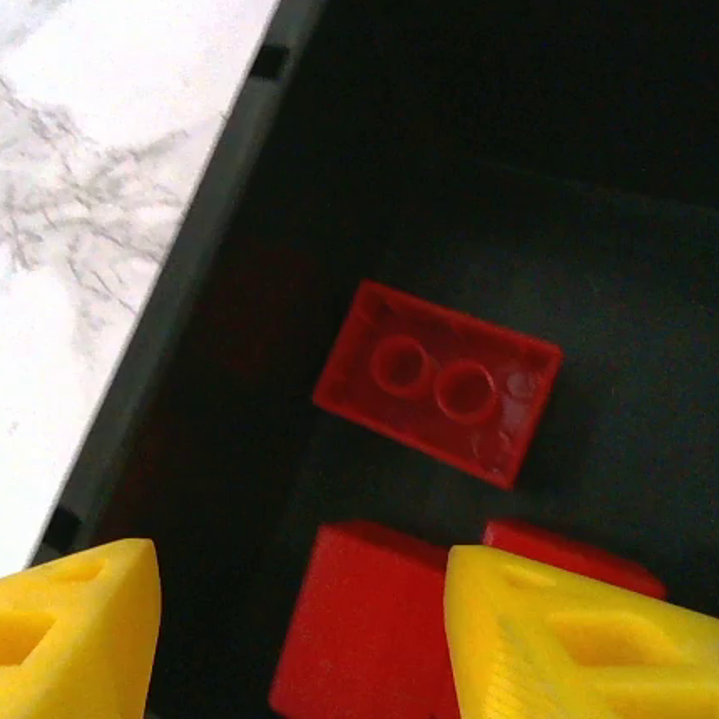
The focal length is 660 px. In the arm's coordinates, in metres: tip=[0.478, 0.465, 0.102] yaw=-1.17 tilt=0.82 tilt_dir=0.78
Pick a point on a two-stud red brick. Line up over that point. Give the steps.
Two-stud red brick: pixel (438, 385)
Spot straight below the gripper: (385, 565)
Gap right in the picture ≈ 0.012 m
Gap up in the picture ≈ 0.037 m
Picture right, in the arm's axes = (cos(yaw), sin(yaw)) = (cos(-1.17), sin(-1.17)) = (0.390, -0.921)
Picture up, in the arm's axes = (-sin(yaw), cos(yaw)) = (0.921, 0.390)
Move = gap right × picture right + gap up × picture up = 0.012 × (0.390, -0.921) + 0.037 × (0.921, 0.390) = (0.039, 0.003) m
Target = tip + move = (0.478, 0.465) + (0.039, 0.003) = (0.517, 0.468) m
Length of the move = √(0.039² + 0.003²) = 0.039 m
Lined up before the move (within 0.02 m)? 0.039 ≥ 0.02, so no
